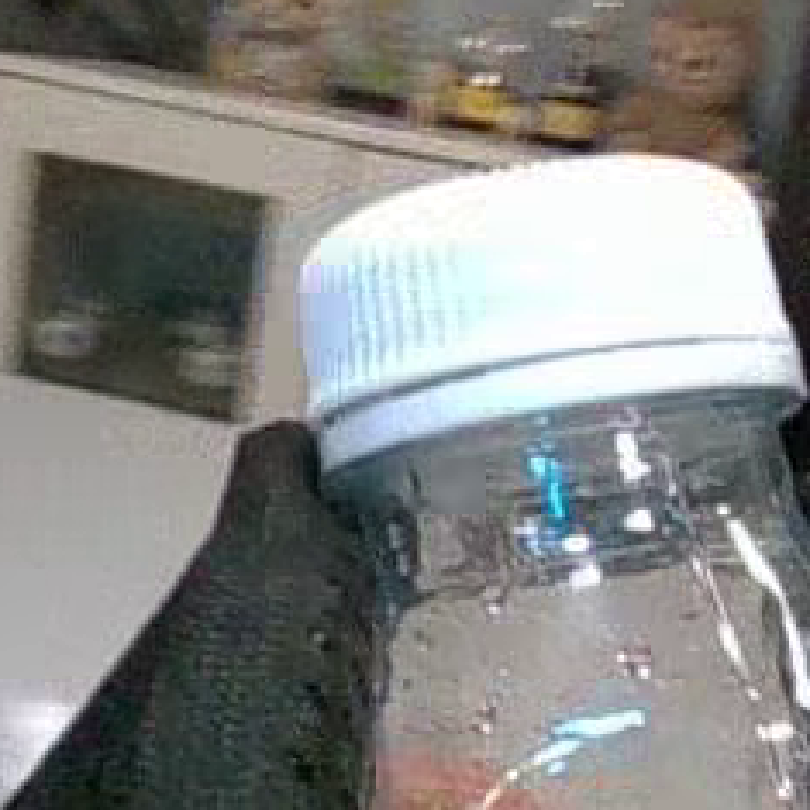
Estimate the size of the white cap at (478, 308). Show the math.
True size ≈ 3.1 cm
Edge pixels: (301, 333), (769, 269)
Size in pixels = √((769 − 301)² + (333 − 269)²) = 472 px
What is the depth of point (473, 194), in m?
0.09
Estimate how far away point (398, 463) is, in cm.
8.7
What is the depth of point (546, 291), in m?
0.08
